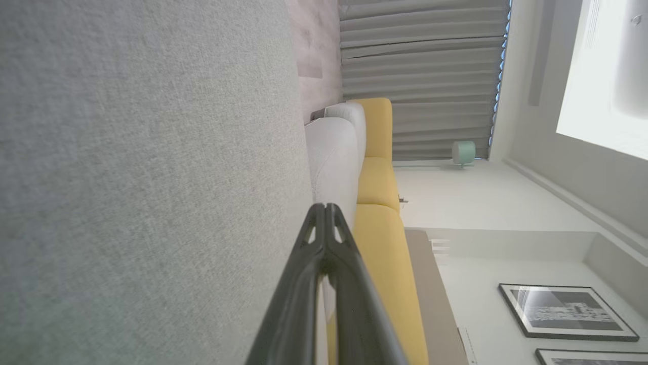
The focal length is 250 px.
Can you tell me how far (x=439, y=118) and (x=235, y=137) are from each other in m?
3.771

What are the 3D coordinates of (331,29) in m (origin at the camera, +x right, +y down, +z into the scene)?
(0.081, -1.721, 2.564)

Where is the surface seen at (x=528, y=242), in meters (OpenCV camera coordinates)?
(1.595, 0.383, 1.874)

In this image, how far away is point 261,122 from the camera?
23.4 centimetres

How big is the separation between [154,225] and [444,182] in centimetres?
309.0

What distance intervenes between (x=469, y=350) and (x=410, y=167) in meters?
2.621

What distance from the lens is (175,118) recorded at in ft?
0.448

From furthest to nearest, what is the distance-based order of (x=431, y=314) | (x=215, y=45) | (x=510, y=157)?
(x=510, y=157), (x=431, y=314), (x=215, y=45)

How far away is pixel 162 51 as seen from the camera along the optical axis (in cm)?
12.8

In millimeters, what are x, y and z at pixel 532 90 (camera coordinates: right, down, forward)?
(2514, -1241, 2870)

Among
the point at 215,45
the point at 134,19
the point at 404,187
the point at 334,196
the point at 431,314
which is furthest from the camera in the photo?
the point at 404,187

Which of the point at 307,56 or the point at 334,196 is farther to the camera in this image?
the point at 307,56

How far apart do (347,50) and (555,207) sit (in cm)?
290.6

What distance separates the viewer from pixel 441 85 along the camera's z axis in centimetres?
323.7

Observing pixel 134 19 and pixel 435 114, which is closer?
pixel 134 19

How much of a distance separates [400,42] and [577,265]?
2.969m

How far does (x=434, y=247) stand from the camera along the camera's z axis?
1.998 metres

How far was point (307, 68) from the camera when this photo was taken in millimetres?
1706

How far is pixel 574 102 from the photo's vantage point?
7.418 feet

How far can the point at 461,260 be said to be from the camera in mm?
1993

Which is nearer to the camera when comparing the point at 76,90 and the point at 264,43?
the point at 76,90

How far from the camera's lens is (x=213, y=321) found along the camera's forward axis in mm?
166

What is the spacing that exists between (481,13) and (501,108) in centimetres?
116.8
